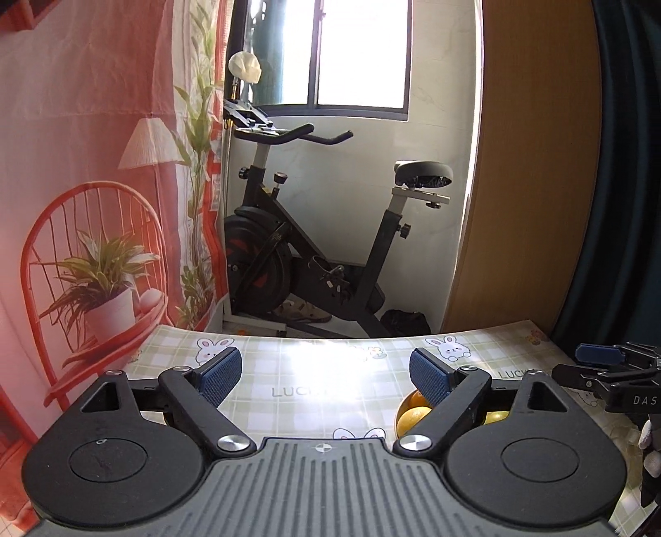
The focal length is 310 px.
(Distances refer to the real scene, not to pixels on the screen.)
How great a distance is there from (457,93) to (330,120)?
57.4cm

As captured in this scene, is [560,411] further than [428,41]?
No

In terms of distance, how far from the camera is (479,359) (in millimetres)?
534

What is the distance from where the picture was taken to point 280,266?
1275 mm

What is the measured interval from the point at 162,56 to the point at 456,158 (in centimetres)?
113.3

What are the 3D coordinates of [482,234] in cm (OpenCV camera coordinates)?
(36.9, -10.4, 64.9)

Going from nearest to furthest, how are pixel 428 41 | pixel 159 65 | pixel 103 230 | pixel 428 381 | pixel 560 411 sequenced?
pixel 560 411 < pixel 428 381 < pixel 103 230 < pixel 159 65 < pixel 428 41

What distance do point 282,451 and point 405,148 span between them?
1320mm

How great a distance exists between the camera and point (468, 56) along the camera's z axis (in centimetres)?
98.9

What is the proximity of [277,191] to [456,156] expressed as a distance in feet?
2.48

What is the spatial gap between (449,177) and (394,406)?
0.73 meters

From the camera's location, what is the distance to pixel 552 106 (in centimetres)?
46.8

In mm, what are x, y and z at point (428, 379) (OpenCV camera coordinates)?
(44, 42, 120)

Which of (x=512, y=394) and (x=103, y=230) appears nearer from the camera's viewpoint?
(x=512, y=394)

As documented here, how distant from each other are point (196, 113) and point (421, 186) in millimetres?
770

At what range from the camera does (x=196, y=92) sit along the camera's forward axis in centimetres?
75.9

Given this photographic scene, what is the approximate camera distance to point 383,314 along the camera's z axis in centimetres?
140.1

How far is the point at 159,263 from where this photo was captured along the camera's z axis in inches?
27.52

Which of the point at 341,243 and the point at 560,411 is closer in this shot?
the point at 560,411

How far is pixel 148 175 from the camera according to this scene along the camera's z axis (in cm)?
62.1

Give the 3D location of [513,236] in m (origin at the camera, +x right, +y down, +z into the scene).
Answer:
(0.441, -0.099, 0.619)

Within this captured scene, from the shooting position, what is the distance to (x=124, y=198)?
556 mm

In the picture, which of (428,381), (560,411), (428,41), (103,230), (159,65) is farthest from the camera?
(428,41)
